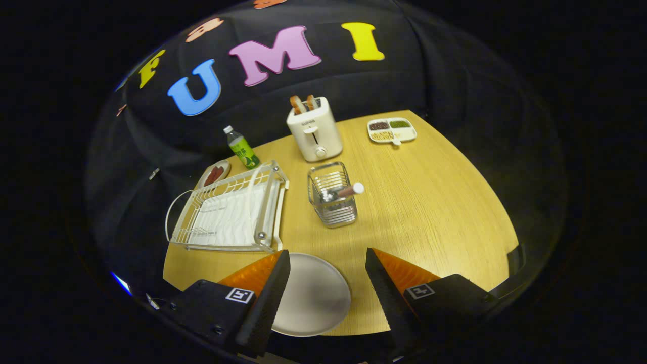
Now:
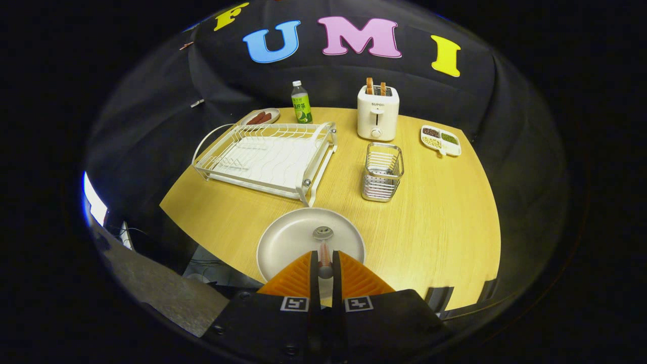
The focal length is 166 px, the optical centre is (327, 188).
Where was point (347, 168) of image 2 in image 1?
[303, 200]
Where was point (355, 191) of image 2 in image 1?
[317, 223]
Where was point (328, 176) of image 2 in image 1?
[288, 215]
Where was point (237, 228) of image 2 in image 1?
hidden
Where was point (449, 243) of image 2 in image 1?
[444, 239]
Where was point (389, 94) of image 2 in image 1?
[318, 106]
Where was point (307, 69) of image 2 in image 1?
[239, 107]
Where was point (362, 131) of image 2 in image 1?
[307, 155]
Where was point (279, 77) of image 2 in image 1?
[215, 125]
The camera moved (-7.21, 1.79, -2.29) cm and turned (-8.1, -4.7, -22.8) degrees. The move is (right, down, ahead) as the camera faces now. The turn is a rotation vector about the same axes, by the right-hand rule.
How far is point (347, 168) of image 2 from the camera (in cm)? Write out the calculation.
Same point in image 1: (303, 200)
Lens distortion: small
Corrected for the turn = (303, 200) rotated by (8.1, 4.7, 22.8) degrees = (318, 170)
Parallax in x = 318 - 347 = -29 px
Pixels from centre = 318 - 327 = -9 px
Depth = (focal length · move right - pixels from centre · move ahead) / parallax = (166 · (-7.21) - (-9) · (-2.29)) / (-29) = (-1196.86 - 20.61) / (-29) = -1217.47 / (-29) = 42.0 cm
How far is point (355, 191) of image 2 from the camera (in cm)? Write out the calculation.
Same point in image 1: (317, 223)
Lens distortion: small
Corrected for the turn = (317, 223) rotated by (8.1, 4.7, 22.8) degrees = (322, 196)
Parallax in x = 322 - 355 = -33 px
Pixels from centre = 322 - 327 = -5 px
Depth = (focal length · move right - pixels from centre · move ahead) / parallax = (166 · (-7.21) - (-5) · (-2.29)) / (-33) = (-1196.86 - 11.45) / (-33) = -1208.31 / (-33) = 36.6 cm
